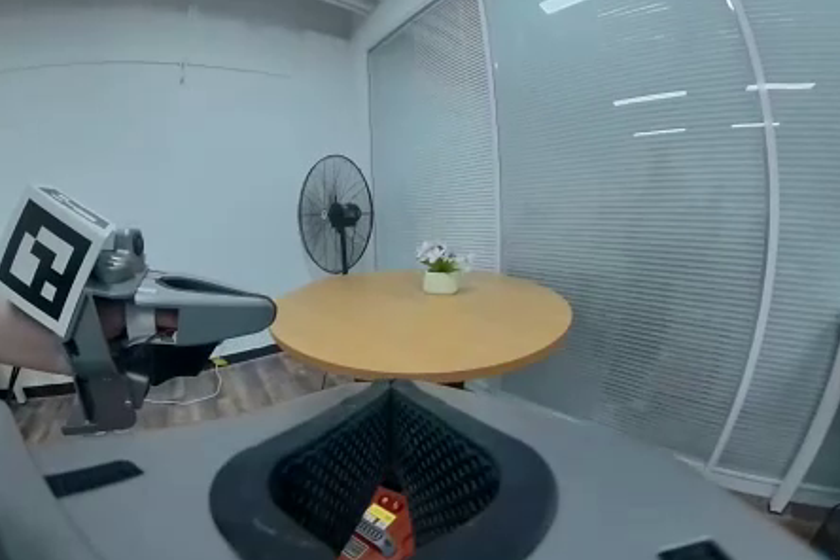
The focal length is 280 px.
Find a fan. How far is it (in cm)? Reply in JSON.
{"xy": [333, 203], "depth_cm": 189.1}
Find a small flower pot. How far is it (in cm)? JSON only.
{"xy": [437, 284], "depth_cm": 97.8}
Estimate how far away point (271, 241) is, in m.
1.931
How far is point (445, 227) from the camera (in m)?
1.612
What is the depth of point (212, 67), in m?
1.623
